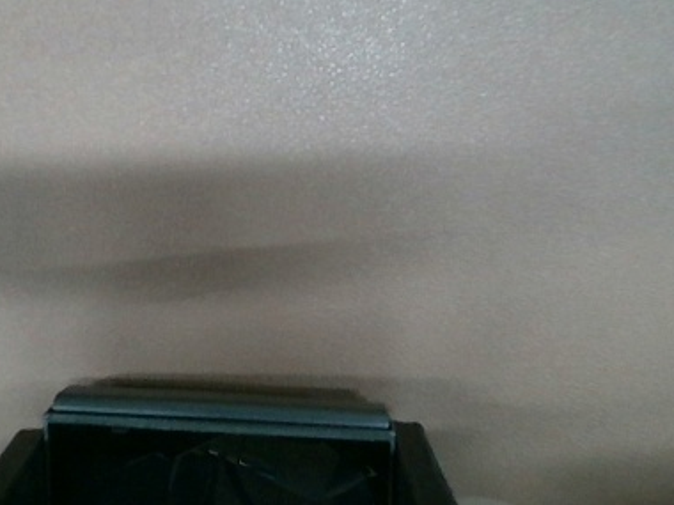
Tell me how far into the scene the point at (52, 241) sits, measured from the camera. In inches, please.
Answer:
The z-distance from the camera to the point at (52, 241) is 5.7 in.
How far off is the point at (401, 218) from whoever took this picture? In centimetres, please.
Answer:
The estimated depth of the point at (401, 218) from the camera is 15.2 cm.
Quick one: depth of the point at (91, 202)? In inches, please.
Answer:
The point at (91, 202) appears at a camera distance of 5.7 in.
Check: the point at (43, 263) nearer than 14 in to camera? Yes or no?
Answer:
yes
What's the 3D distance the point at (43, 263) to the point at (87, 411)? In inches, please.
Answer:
Between the point at (43, 263) and the point at (87, 411), the distance is 1.4 in.
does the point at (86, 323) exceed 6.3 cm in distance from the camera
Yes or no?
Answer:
yes
